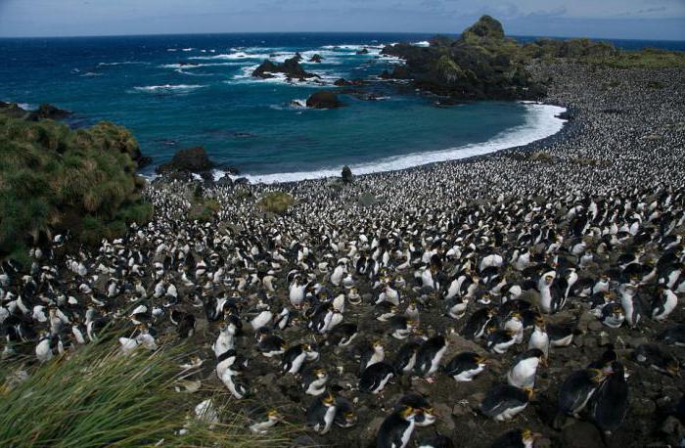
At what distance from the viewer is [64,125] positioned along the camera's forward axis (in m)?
23.1

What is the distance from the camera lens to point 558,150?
4212 centimetres

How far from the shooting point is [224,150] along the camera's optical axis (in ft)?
156

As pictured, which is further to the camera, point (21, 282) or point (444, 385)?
point (21, 282)

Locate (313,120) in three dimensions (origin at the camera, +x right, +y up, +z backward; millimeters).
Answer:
(-3860, 13804, -59969)

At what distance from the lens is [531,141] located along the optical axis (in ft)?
161

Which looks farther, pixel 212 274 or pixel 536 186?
pixel 536 186

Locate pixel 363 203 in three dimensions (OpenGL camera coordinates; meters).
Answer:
(1.45, 1.38, -30.89)

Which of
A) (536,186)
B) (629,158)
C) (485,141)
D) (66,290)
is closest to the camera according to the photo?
(66,290)

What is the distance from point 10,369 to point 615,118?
63219mm

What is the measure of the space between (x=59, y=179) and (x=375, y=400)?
1835 centimetres

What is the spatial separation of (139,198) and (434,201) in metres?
18.2

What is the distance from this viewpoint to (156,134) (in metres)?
53.1

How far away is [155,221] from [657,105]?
64264mm

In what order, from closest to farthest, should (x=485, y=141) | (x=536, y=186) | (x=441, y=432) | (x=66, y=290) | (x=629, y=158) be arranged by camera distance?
(x=441, y=432), (x=66, y=290), (x=536, y=186), (x=629, y=158), (x=485, y=141)

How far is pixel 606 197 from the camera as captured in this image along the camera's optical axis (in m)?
23.7

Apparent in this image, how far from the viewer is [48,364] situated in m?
3.61

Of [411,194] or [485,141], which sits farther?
[485,141]

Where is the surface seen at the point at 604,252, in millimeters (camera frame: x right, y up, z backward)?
(8071, -890, -13828)

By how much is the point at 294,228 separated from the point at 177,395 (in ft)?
70.3

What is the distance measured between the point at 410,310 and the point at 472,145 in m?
43.4

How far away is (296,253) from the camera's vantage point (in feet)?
61.5

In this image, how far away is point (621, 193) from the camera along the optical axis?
24000mm
